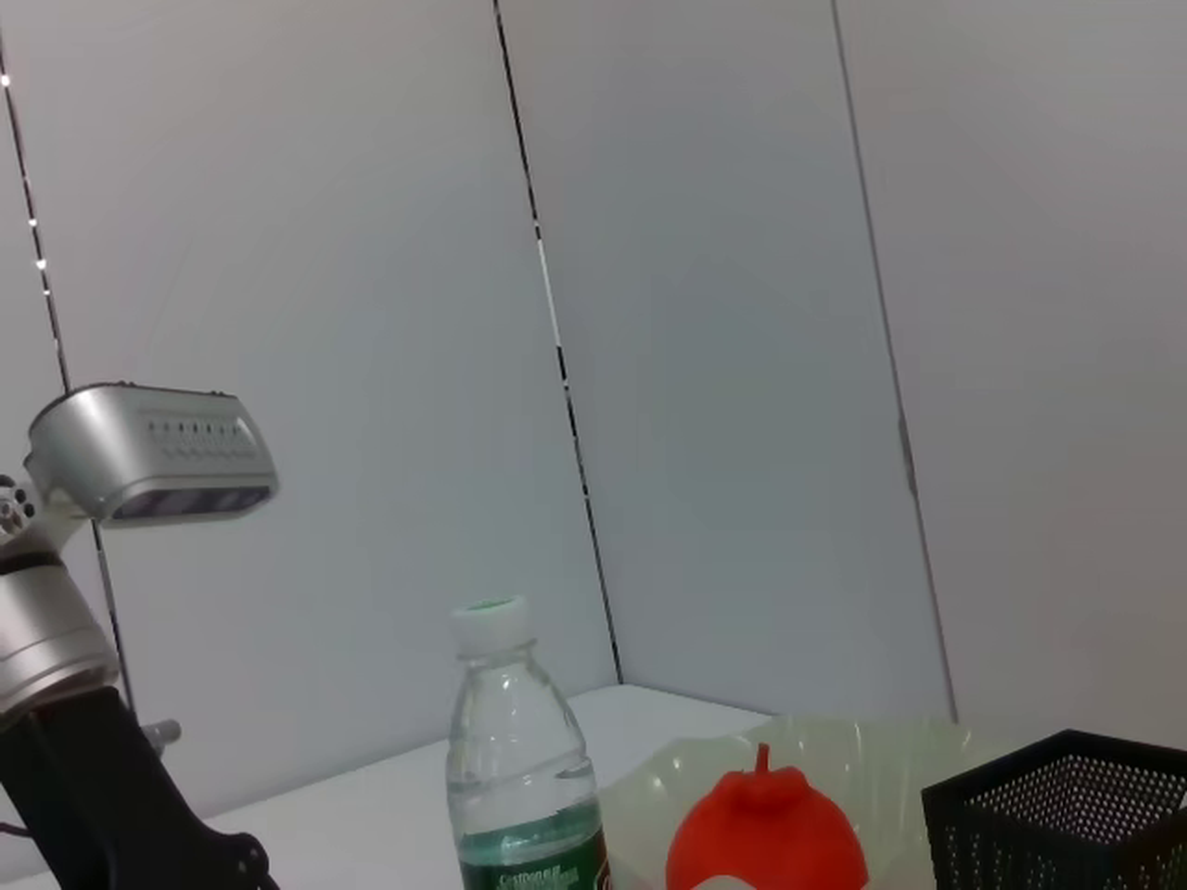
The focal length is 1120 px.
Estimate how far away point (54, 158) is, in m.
0.826
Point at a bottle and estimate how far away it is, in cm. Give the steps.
Pixel: (525, 814)
Opposite edges: (447, 760), (583, 740)
Size in the image = √((583 - 447)² + (760 - 740)²) = 137 px
Real size ≈ 5.4 cm
Depth = focal length · real size / size in the image = 1120 · 5.4 / 137 = 44.1 cm
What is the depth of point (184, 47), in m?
0.878
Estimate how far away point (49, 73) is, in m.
0.829
